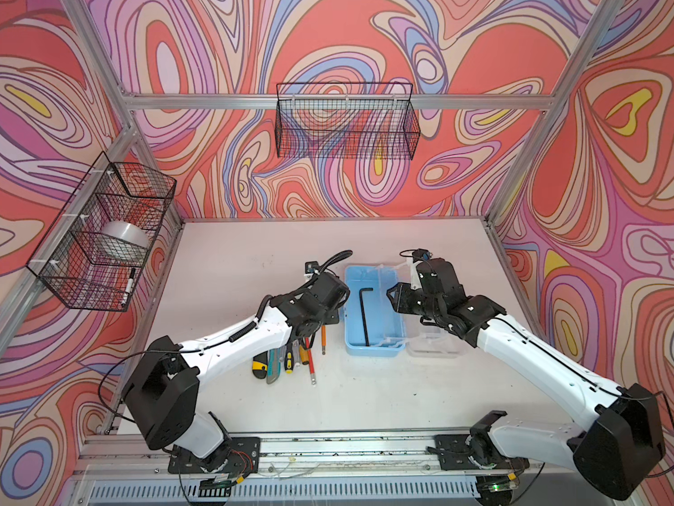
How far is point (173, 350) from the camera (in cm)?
46.4
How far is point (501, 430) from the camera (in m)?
0.62
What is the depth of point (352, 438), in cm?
78.0
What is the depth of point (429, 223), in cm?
126.7
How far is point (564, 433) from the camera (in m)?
0.51
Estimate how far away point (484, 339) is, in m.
0.54
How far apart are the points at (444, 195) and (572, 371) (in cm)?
85.3
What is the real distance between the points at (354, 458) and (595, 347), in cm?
63.8
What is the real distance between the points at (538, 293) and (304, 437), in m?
0.82
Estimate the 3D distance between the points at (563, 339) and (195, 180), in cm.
123.1
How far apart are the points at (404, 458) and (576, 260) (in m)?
0.67
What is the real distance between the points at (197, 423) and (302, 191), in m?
0.83
